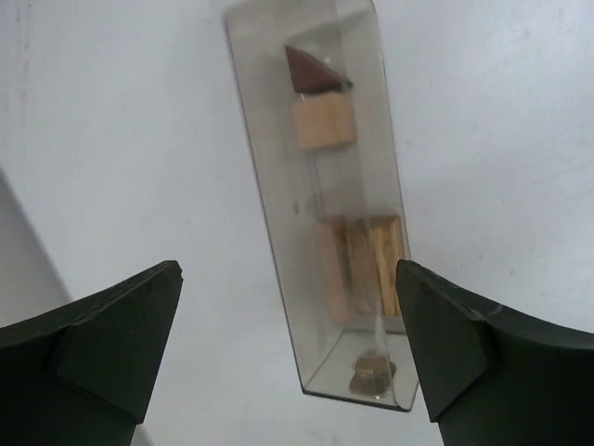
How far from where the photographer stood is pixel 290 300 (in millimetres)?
303

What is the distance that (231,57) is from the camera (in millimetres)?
268

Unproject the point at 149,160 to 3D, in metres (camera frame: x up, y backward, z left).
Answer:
(0.063, -0.338, 0.140)

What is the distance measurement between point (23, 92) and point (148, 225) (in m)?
0.223

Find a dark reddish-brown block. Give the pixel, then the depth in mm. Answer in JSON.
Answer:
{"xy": [315, 70], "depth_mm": 236}

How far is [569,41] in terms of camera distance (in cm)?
17.7

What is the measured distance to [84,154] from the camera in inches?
15.03

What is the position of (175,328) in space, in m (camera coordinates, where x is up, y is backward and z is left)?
(-0.107, -0.388, 0.133)

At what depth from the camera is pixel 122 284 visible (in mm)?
114

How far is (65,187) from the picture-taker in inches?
16.32

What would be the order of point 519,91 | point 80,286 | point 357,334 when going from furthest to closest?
point 80,286 → point 357,334 → point 519,91

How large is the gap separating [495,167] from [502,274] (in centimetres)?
6.5

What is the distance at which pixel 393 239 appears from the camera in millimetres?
233

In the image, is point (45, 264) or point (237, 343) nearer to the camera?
point (237, 343)

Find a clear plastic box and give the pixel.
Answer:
(283,186)

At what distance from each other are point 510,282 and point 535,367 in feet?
0.589

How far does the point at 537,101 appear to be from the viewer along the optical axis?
0.189 meters

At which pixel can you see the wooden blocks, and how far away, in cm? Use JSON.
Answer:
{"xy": [325, 124], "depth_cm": 23.9}

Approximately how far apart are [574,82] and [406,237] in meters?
0.121

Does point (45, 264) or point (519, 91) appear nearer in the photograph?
point (519, 91)
